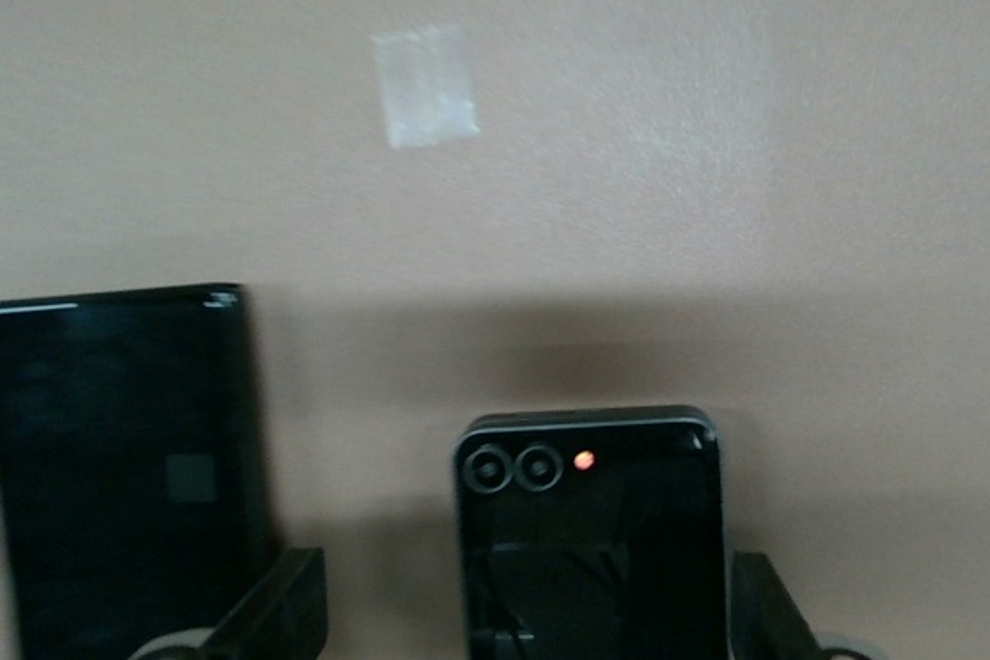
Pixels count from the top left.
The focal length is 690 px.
in gripper-cam coordinates, is the long black slab at (126, 471) an up move or a down move? Answer: Up.
How far must the end effector travel sideways and vertically to aim directly at the black folded phone at (597, 566) in millimetres? Answer: Right by 16 millimetres and up by 1 millimetre.
What's the lateral misalignment of the long black slab at (126, 471) relative to the jaws in millimetres? Answer: Left by 111 millimetres.
what is distance of the black folded phone at (597, 566) to the camera
Give it in millimetres. Answer: Approximately 162 millimetres.
